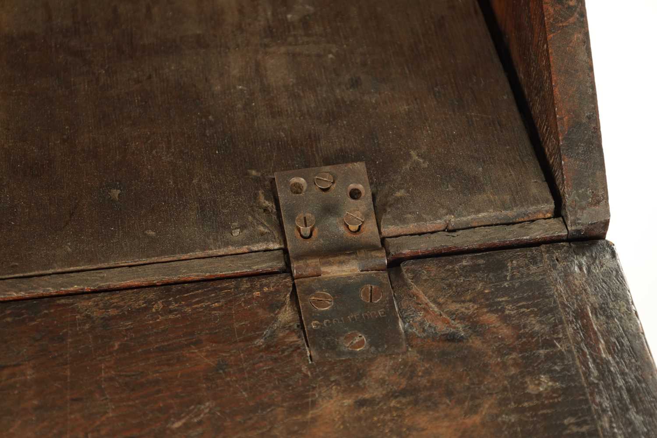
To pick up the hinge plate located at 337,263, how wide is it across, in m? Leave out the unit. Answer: 0.036
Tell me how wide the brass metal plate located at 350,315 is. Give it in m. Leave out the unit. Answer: 0.042
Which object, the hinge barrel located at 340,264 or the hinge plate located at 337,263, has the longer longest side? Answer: hinge plate
